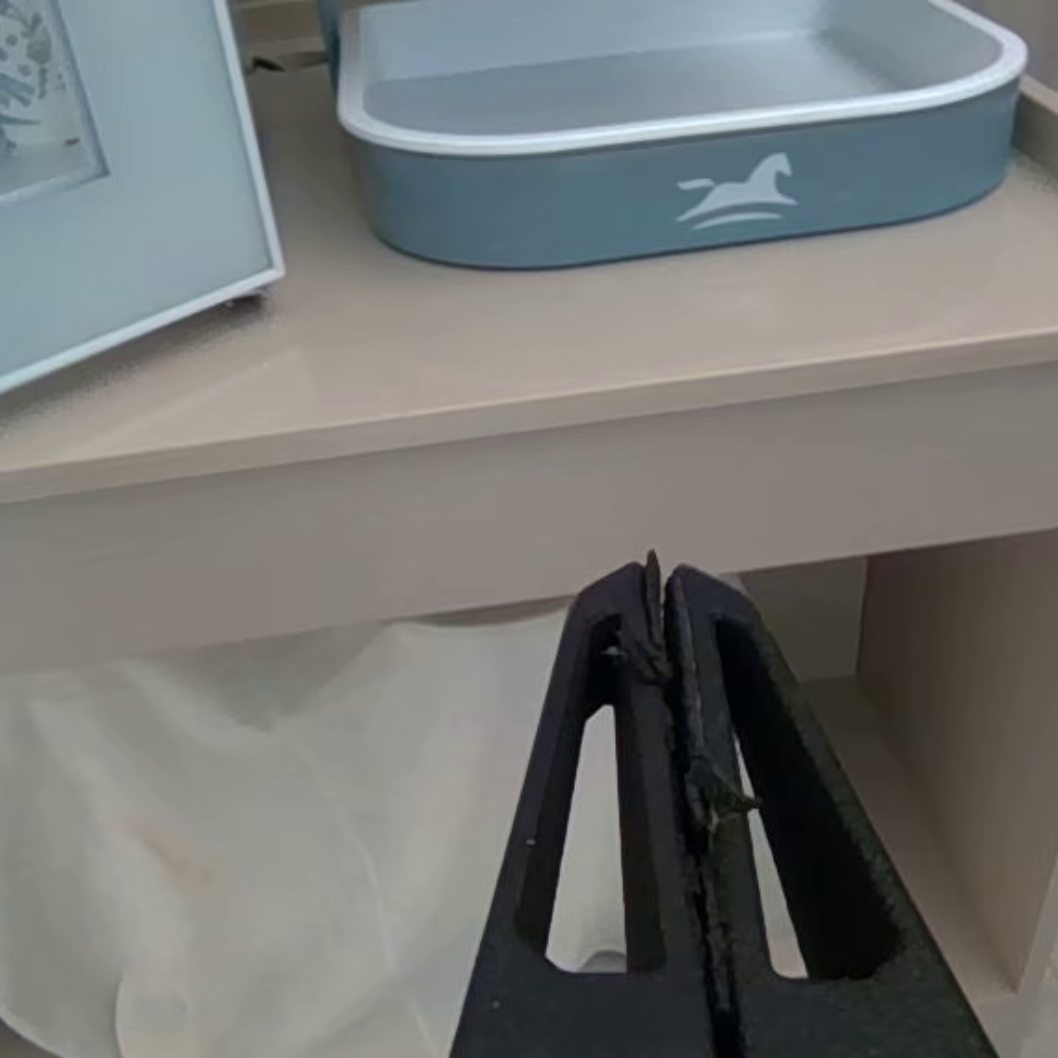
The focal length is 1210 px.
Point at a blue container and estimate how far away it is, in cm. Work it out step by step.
Position in the image: (510, 179)
Endpoints: (350, 133), (1012, 133)
Span in the image = 1012 - 350 = 662 px
Physical span ~ 31.5 cm
Distance from the camera = focal length * physical span / span in the image = 1210 * 31.5 / 662 = 57.6 cm
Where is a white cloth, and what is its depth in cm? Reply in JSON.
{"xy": [212, 815], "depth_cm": 71.6}
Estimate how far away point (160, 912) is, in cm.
74.5
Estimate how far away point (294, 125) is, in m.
0.745
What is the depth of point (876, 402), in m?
0.495
